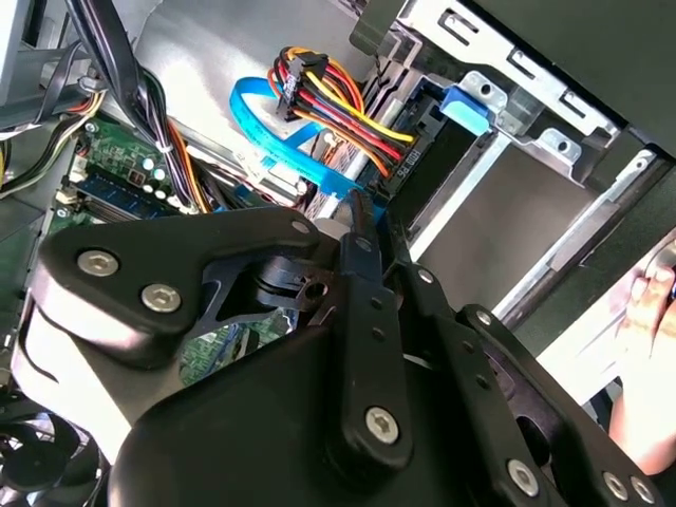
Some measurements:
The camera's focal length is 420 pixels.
Tell me the distance from the viewpoint to the point at 23,228.

29.9 cm.

Say how far the point at 357,377 is from the point at 453,208.

10.6 cm.

I want to know how far the point at 130,236 is from the point at 327,404.

5.0 cm.

Need depth of the point at 421,66 from the camera.

15.7 cm.

